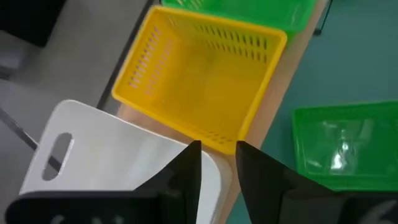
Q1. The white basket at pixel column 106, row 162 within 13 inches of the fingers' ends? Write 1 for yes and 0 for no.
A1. 1

